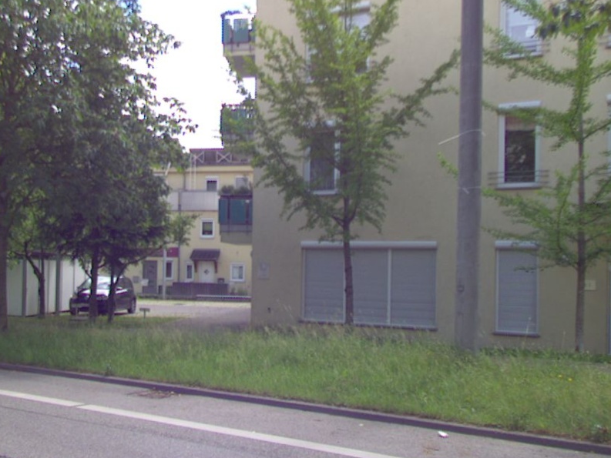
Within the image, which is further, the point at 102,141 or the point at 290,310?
the point at 290,310

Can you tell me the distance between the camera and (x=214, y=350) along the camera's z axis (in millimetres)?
11748

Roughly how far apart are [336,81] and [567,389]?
28.1ft

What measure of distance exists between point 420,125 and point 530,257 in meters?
3.96

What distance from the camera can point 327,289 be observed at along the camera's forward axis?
20150mm

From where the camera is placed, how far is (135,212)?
1304 centimetres

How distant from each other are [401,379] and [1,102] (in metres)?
8.60

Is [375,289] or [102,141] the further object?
[375,289]

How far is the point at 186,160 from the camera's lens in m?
13.3

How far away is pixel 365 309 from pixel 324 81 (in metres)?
5.90

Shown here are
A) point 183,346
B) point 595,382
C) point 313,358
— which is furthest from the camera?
point 183,346

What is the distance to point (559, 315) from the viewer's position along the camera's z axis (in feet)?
58.2

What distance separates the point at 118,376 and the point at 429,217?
10.4m

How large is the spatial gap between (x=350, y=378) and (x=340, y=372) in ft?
0.46

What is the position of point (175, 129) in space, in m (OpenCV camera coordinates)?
(-2.23, -1.64, 12.94)

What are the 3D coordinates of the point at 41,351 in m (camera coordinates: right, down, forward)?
(-4.32, 1.95, 12.10)

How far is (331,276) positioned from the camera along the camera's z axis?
20.1m

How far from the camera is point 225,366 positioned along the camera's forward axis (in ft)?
33.4

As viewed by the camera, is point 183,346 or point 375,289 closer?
point 183,346

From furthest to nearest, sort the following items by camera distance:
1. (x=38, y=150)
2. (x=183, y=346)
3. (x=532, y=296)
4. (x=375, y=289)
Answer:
(x=375, y=289), (x=532, y=296), (x=38, y=150), (x=183, y=346)

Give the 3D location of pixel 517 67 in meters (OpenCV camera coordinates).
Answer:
(3.95, -2.99, 15.49)

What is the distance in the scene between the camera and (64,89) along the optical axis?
1235 cm

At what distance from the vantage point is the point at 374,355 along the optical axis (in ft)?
35.5
